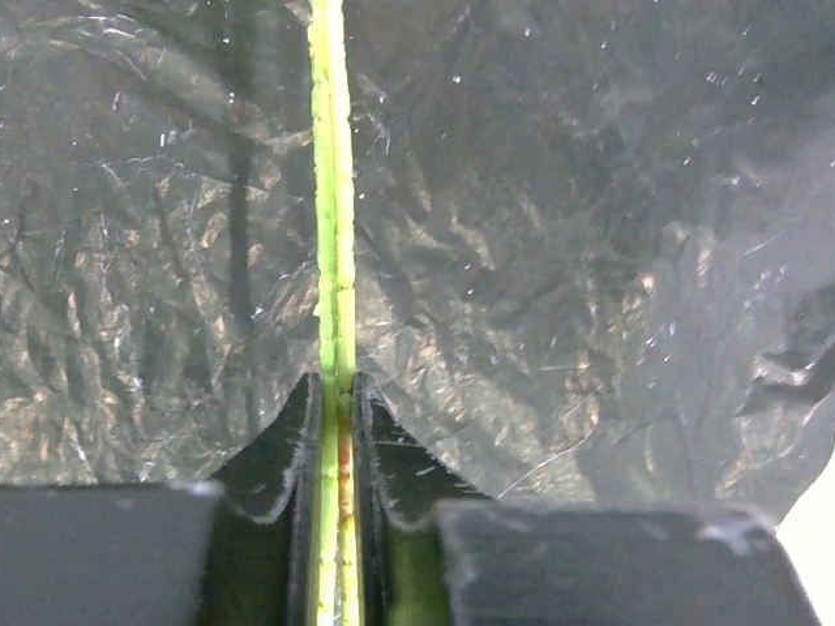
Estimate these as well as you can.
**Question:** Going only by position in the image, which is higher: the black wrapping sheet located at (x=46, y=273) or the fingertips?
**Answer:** the black wrapping sheet located at (x=46, y=273)

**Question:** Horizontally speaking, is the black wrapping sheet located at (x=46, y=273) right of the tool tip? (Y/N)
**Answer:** N

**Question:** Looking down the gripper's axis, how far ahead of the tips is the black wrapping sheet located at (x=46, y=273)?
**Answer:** ~1.2 inches

